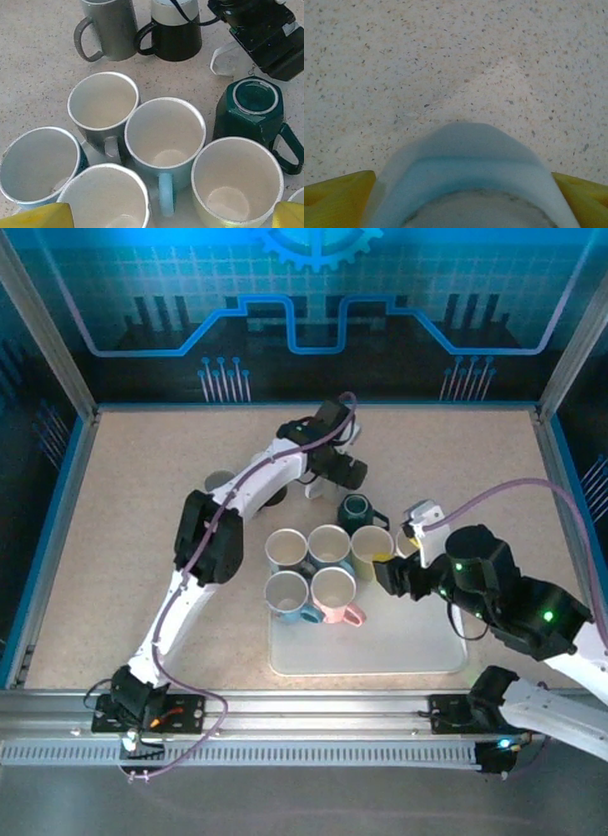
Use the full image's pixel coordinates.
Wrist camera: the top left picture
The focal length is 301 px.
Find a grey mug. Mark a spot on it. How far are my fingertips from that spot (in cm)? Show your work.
Where the fingertips would meet: at (171, 217), depth ≈ 9.3 cm
Grey mug: at (107, 17), depth ≈ 44.1 cm
Ahead = object depth - fingertip depth = 44.1 - 9.3 = 34.8 cm
Right of the fingertips ≈ -8.9 cm
Down from the fingertips ≈ -16.6 cm
Distance = sqrt(ahead^2 + right^2 + down^2) = sqrt(34.8^2 + (-8.9)^2 + (-16.6)^2) = 39.6 cm
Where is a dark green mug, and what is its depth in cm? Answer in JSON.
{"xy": [250, 111], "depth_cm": 30.2}
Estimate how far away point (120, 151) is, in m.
0.325
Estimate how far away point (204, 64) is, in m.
0.494
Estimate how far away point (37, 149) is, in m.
0.324
